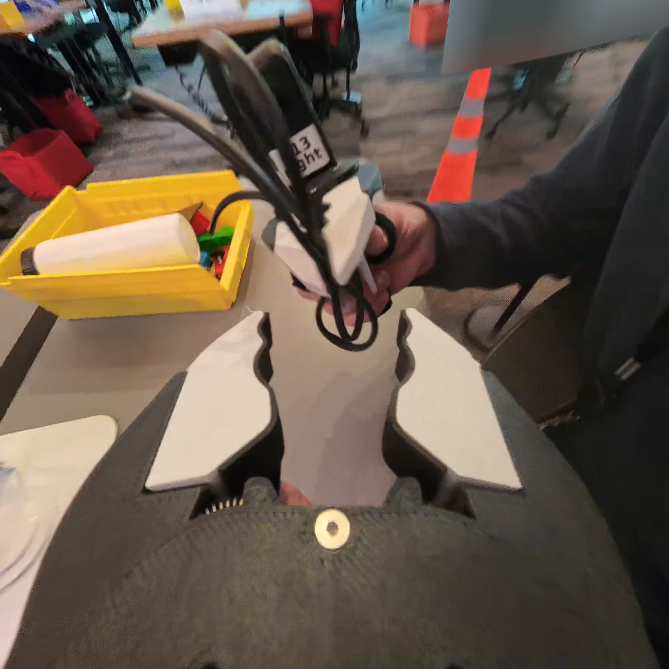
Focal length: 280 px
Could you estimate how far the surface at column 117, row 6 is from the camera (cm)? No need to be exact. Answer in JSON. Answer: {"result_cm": 378}
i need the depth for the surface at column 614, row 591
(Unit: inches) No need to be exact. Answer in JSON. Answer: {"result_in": 2}
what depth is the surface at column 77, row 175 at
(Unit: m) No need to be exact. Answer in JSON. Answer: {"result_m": 2.10}
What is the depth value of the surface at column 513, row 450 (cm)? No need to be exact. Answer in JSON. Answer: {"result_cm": 7}
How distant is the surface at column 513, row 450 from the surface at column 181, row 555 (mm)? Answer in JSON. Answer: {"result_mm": 71}
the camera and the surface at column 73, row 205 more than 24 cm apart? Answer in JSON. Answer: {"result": true}
